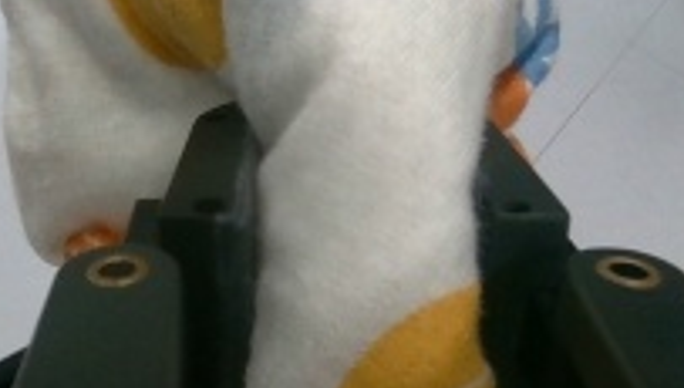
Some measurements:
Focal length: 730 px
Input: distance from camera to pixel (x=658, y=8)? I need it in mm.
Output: Seen from the camera, pixel (x=658, y=8) lies at a depth of 320 mm.
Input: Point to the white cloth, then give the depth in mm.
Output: (x=311, y=48), 87 mm
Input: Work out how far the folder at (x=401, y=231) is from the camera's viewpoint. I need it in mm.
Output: The camera can't see the folder from here.
